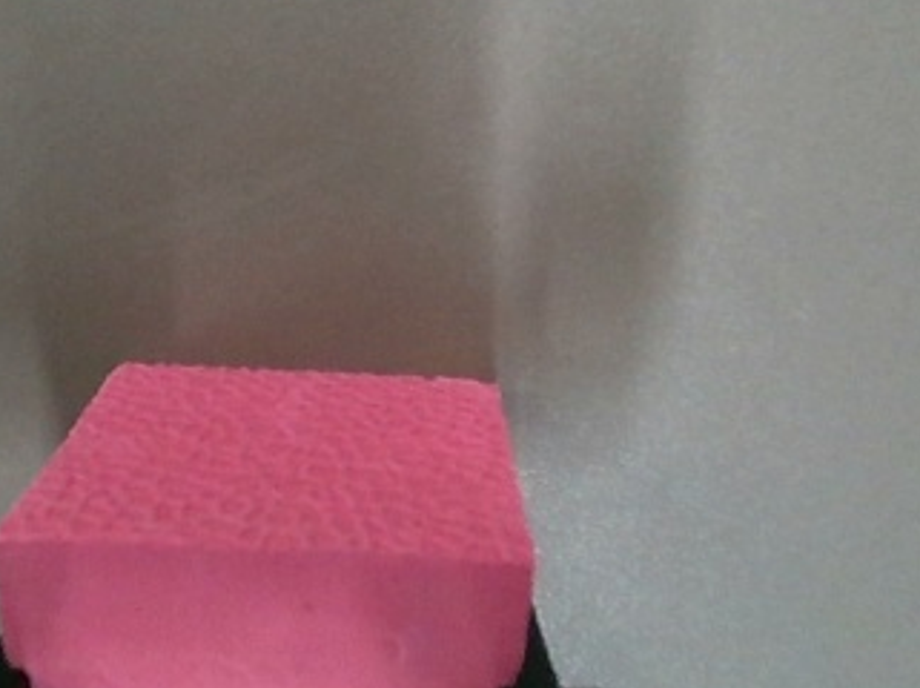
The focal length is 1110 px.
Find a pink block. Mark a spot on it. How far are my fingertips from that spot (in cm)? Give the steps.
Where the fingertips would meet: at (280, 670), depth ≈ 16.4 cm
Pink block: at (267, 569), depth ≈ 12.1 cm
Forward = object depth - fingertip depth = 12.1 - 16.4 = -4.3 cm
Right of the fingertips ≈ 0.1 cm
Down from the fingertips ≈ -2.7 cm
Distance = √(forward² + right² + down²) = √((-4.3)² + 0.1² + (-2.7)²) = 5.1 cm
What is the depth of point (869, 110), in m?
0.162
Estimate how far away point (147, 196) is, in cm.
16.9
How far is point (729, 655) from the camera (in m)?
0.183
